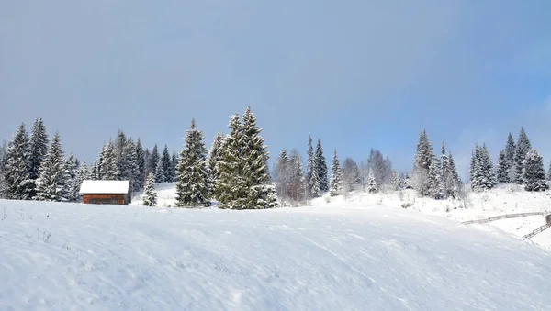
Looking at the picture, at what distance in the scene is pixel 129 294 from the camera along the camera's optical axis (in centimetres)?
788

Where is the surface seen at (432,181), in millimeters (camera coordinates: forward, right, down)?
(73312, 32554, 5315)

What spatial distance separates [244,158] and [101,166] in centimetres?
5113

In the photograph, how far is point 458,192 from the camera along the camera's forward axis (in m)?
72.6

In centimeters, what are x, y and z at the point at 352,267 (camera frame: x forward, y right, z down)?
(1448, 313, 457)

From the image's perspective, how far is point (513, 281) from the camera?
59.3 feet

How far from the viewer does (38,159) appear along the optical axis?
186 feet

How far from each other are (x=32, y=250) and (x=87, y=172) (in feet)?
253

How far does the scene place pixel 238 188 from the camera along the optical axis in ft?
117

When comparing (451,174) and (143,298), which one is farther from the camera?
(451,174)

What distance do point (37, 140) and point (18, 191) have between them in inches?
427

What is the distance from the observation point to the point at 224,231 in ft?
49.4

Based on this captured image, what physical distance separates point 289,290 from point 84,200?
46719mm

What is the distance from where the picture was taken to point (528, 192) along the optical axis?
73562mm

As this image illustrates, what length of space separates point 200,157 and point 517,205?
55.2 metres

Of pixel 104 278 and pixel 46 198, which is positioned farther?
pixel 46 198

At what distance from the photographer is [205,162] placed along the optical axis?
146ft

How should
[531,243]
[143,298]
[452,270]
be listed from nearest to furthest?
1. [143,298]
2. [452,270]
3. [531,243]

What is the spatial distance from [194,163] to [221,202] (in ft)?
27.4

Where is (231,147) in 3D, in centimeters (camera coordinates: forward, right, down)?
(3759, -462, -88)

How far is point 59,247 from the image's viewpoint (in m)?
9.40

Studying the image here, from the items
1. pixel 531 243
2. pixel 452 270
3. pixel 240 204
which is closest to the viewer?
pixel 452 270

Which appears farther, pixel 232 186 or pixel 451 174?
pixel 451 174
